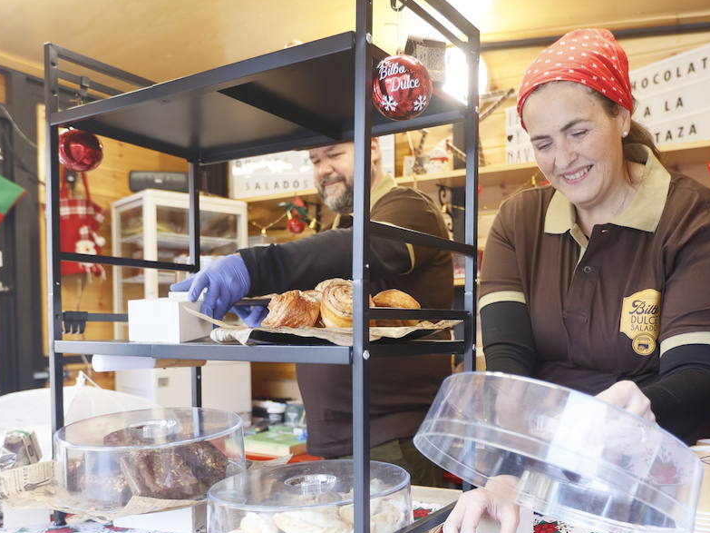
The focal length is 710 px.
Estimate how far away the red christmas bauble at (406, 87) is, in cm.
86.5
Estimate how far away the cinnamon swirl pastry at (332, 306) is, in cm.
106.3
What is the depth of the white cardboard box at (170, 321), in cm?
102.4
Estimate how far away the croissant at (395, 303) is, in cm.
116.9
